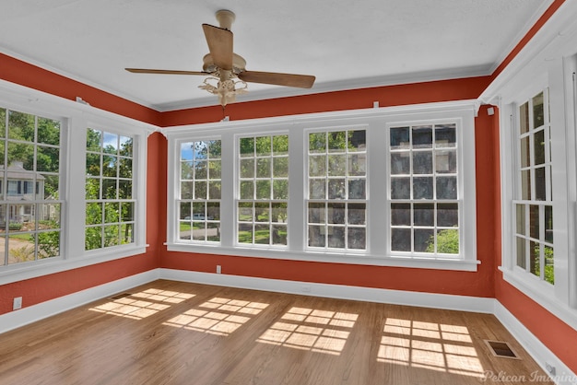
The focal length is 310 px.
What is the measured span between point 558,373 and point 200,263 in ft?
14.5

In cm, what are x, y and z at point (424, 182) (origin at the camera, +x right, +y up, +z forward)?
(177, 13, 404)

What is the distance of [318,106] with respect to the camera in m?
4.42

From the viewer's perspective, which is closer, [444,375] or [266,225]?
[444,375]

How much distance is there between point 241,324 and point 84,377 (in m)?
1.47

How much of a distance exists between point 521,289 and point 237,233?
143 inches

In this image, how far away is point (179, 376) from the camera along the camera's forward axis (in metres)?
2.44

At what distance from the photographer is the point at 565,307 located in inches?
86.3

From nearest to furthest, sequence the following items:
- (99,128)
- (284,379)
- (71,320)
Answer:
(284,379), (71,320), (99,128)

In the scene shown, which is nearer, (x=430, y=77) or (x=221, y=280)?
(x=430, y=77)

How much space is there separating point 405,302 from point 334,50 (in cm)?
319

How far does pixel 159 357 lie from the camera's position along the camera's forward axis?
2.72m

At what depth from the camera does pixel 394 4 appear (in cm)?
247

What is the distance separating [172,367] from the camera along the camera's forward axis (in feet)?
8.41

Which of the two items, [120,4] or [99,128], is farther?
[99,128]

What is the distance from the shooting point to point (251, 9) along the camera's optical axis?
253cm

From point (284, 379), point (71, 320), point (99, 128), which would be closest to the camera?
point (284, 379)

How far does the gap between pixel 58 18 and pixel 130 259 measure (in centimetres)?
336

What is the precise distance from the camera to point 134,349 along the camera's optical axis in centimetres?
287

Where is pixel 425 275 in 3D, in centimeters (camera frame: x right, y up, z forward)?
(174, -106, 395)

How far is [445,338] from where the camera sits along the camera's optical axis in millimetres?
3088

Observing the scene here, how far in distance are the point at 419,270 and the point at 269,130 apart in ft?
9.40

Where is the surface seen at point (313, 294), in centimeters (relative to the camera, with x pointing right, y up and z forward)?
(36, -144, 440)
